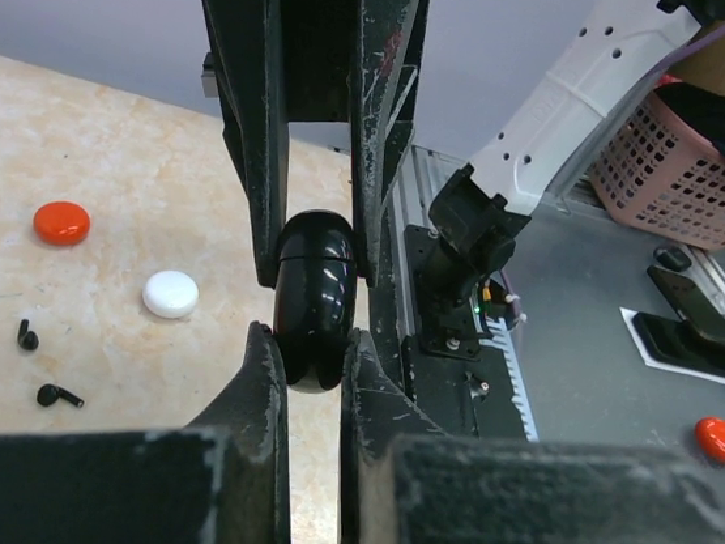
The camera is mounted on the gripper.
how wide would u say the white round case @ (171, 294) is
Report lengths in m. 0.048 m
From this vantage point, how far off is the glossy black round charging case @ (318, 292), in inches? 4.8 in
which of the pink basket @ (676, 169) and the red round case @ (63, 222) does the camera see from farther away The pink basket
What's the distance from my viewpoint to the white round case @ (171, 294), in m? 0.457 m
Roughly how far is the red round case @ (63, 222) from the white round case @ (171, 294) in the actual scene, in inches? 5.1 in
